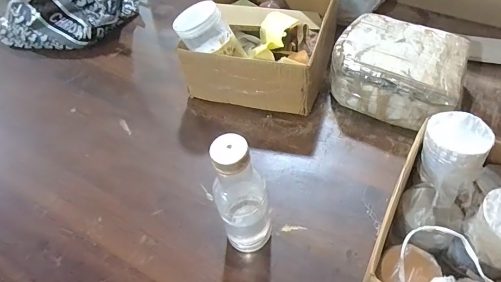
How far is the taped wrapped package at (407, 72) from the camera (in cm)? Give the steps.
Edge pixels: (331, 55), (462, 88)
Physical span ≈ 26.7 cm
Apparent span = √((462 - 331)² + (88 - 55)²) = 135 px
Focal length ≈ 330 px
Distance from the camera = focal length · physical span / apparent span = 330 · 26.7 / 135 = 65.3 cm
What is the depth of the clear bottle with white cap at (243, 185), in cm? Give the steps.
Edge pixels: (228, 132), (250, 252)
Physical span ≈ 15.4 cm
Apparent span = √((250 - 228)² + (252 - 132)²) = 122 px
Distance from the camera = focal length · physical span / apparent span = 330 · 15.4 / 122 = 41.7 cm
